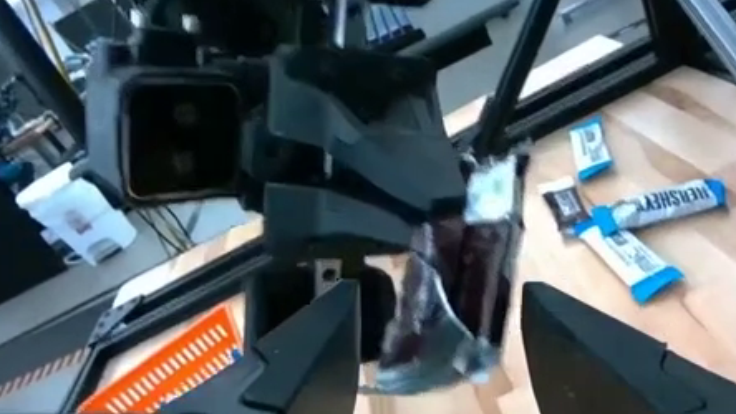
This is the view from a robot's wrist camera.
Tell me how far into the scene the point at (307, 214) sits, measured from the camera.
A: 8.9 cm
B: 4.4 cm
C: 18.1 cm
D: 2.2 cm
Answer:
C
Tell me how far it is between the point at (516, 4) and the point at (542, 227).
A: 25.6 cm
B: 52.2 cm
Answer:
B
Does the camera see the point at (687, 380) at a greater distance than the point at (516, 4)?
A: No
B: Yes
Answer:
A
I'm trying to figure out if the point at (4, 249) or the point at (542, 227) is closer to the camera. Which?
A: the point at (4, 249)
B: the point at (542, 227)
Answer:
B
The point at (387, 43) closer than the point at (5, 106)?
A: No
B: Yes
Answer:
B
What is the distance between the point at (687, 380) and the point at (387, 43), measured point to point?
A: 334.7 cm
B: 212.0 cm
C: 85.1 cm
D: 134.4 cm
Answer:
C
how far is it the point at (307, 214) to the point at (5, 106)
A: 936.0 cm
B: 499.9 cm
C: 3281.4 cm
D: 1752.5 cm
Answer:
B
